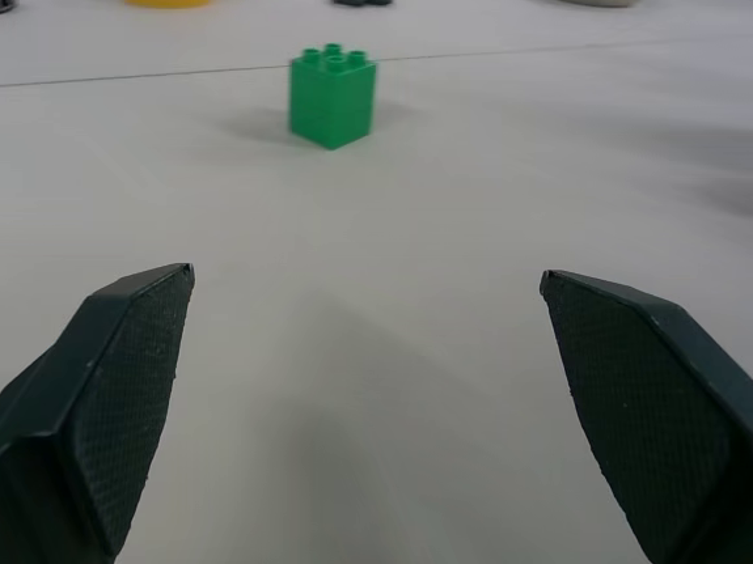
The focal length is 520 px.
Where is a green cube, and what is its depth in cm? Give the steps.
Location: (331, 81)
Edge pixels: (326, 147), (336, 45)
Apparent size = √((336 - 326)² + (147 - 45)²) = 102 px
Actual size ≈ 5.1 cm
Distance = focal length · actual size / apparent size = 520 · 5.1 / 102 = 26.0 cm
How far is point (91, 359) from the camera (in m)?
0.06
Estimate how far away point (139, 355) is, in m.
0.07
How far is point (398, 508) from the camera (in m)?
0.11
